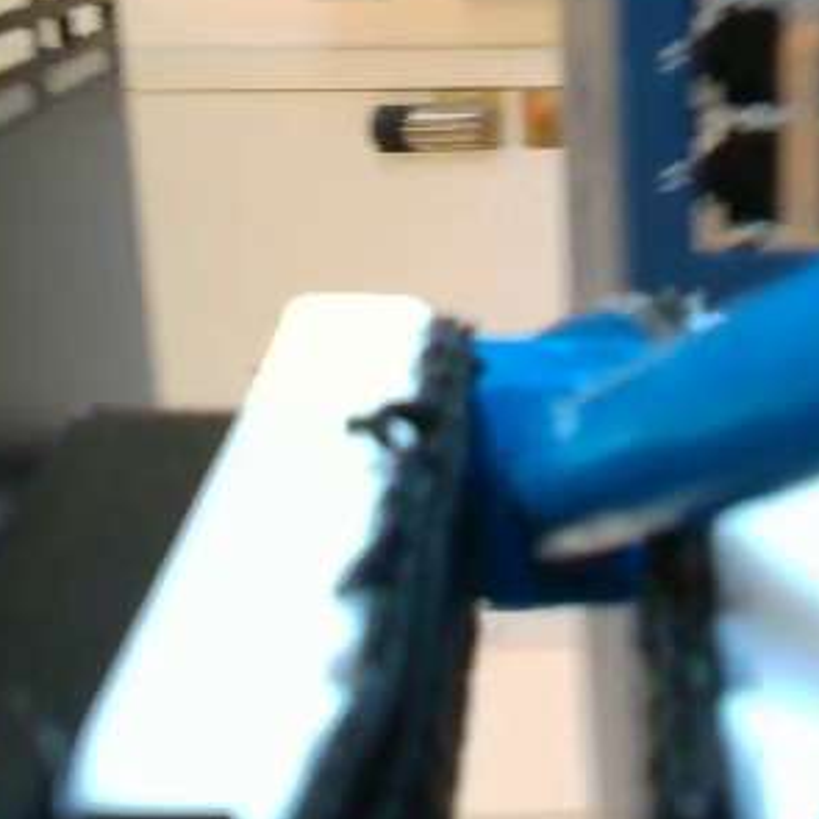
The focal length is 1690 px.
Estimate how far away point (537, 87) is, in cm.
282.3
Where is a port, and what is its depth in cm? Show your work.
Location: (737, 170)
Endpoints: (738, 131), (738, 223)
Size in pixels = 223 - 131 = 92 px
Physical size ≈ 1.1 cm
Depth = focal length · physical size / size in pixels = 1690 · 1.1 / 92 = 20.2 cm
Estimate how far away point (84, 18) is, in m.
0.52
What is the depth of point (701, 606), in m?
0.08
